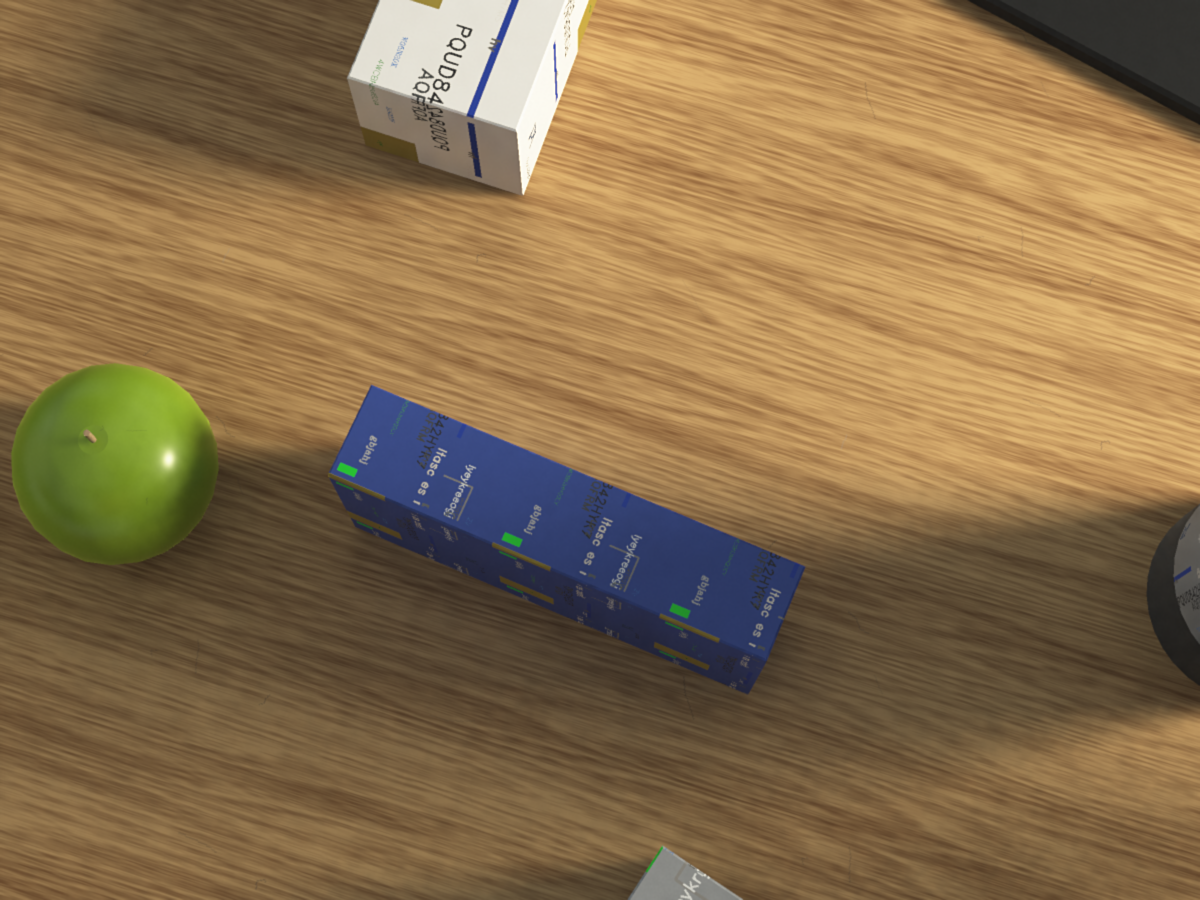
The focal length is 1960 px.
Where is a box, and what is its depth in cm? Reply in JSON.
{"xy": [563, 539], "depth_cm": 73.1}
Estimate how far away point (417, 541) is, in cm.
79.3
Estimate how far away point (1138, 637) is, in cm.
81.4
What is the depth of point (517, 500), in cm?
73.5
